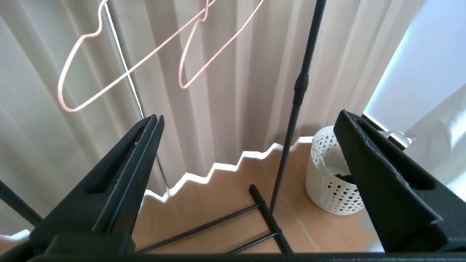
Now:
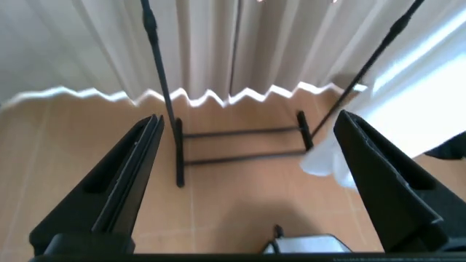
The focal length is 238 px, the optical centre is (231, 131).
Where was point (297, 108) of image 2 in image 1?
[247, 182]
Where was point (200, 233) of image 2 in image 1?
out of view
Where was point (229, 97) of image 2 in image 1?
[169, 192]
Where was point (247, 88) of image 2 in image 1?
[187, 175]
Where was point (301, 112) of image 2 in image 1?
[252, 186]
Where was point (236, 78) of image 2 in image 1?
[168, 170]
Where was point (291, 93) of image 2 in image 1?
[237, 167]
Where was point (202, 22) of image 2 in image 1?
[103, 125]
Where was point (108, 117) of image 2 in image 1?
out of view
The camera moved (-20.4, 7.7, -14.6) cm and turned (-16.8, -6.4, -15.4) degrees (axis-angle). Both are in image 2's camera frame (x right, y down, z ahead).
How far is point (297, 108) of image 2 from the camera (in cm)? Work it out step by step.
Match in image 1: (247, 182)
Lens distortion: small
Corrected for the turn = (247, 182) rotated by (16.8, 6.4, 15.4) degrees = (269, 118)
Shift in x = 269 − 297 = -28 px
Pixels from centre = 269 − 231 = 38 px
Depth = (focal length × move right − pixels from centre × move ahead) / shift = (238 × (-20.4) − 38 × (-14.6)) / (-28) = (-4855.2 − (-554.8)) / (-28) = -4300.4 / (-28) = 153.6 cm
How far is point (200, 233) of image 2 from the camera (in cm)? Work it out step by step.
Match in image 1: out of view, so can't triangulate
Depth by eye ≈ 113.3 cm
